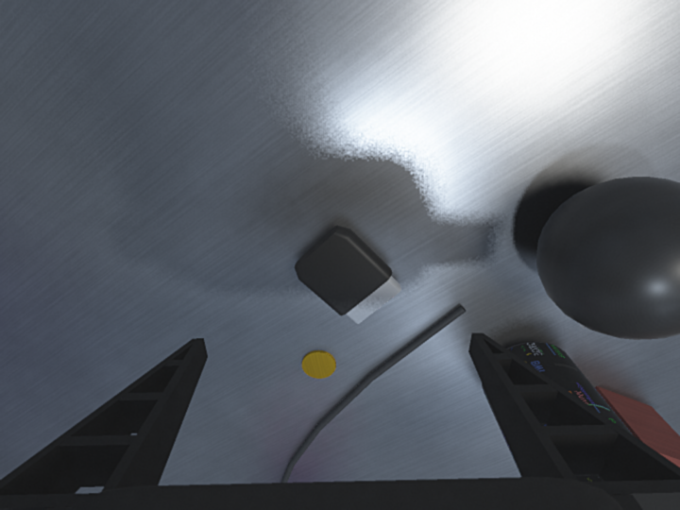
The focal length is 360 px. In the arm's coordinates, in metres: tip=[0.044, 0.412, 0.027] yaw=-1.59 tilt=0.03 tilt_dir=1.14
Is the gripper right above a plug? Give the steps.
Plug: pixel (347, 274)
Going straight down, the gripper lands at: (340, 282)
Offset right in the picture ≈ 0.003 m
Offset up in the picture ≈ 0.005 m
Picture right, in the arm's axes = (cos(yaw), sin(yaw)) = (cos(-1.59), sin(-1.59)) = (-0.019, -1.000)
Picture up, in the arm's axes = (-sin(yaw), cos(yaw)) = (1.000, -0.019)
Move = offset right * picture right + offset up * picture up = 0.003 * (-0.019, -1.000) + 0.005 * (1.000, -0.019) = (0.005, -0.003) m
Goal = tip + move = (0.044, 0.412) + (0.005, -0.003) = (0.049, 0.409) m
Distance to move = sqrt(0.005^2 + (-0.003)^2) = 0.006 m
Lined up (within 0.02 m)? 0.006 < 0.02, so yes
